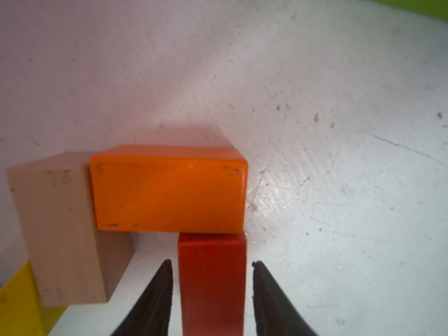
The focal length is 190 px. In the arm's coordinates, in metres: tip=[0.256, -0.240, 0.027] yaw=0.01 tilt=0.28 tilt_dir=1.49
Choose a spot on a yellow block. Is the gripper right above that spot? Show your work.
Yellow block: at (14, 306)
Spot straight below the gripper: (211, 271)
Error right in the image ~ -0.089 m
Error up in the image ~ -0.006 m
Image right, in the arm's axes = (cos(yaw), sin(yaw)) = (cos(0.01), sin(0.01)) = (1.000, 0.010)
Image up, in the arm's axes = (-sin(yaw), cos(yaw)) = (-0.010, 1.000)
Move = error right * image right + error up * image up = -0.089 * (1.000, 0.010) + (-0.006) * (-0.010, 1.000) = (-0.089, -0.007) m
Target = tip + move = (0.256, -0.240) + (-0.089, -0.007) = (0.167, -0.247) m
Distance to move = sqrt((-0.089)**2 + (-0.007)**2) = 0.089 m
Lined up (within 0.02 m)? 0.089 >= 0.02, so no
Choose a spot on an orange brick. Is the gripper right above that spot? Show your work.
Orange brick: at (168, 195)
Spot straight below the gripper: (211, 271)
Error right in the image ~ -0.018 m
Error up in the image ~ 0.043 m
Image right, in the arm's axes = (cos(yaw), sin(yaw)) = (cos(0.01), sin(0.01)) = (1.000, 0.010)
Image up, in the arm's axes = (-sin(yaw), cos(yaw)) = (-0.010, 1.000)
Move = error right * image right + error up * image up = -0.018 * (1.000, 0.010) + 0.043 * (-0.010, 1.000) = (-0.018, 0.043) m
Target = tip + move = (0.256, -0.240) + (-0.018, 0.043) = (0.238, -0.197) m
Distance to move = sqrt((-0.018)**2 + 0.043**2) = 0.047 m
Lined up (within 0.02 m)? 0.047 >= 0.02, so no
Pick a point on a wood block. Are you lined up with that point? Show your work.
Wood block: at (56, 226)
Spot straight below the gripper: (211, 271)
Error right in the image ~ -0.063 m
Error up in the image ~ 0.031 m
Image right, in the arm's axes = (cos(yaw), sin(yaw)) = (cos(0.01), sin(0.01)) = (1.000, 0.010)
Image up, in the arm's axes = (-sin(yaw), cos(yaw)) = (-0.010, 1.000)
Move = error right * image right + error up * image up = -0.063 * (1.000, 0.010) + 0.031 * (-0.010, 1.000) = (-0.063, 0.030) m
Target = tip + move = (0.256, -0.240) + (-0.063, 0.030) = (0.193, -0.210) m
Distance to move = sqrt((-0.063)**2 + 0.030**2) = 0.070 m
Lined up (within 0.02 m)? 0.070 >= 0.02, so no
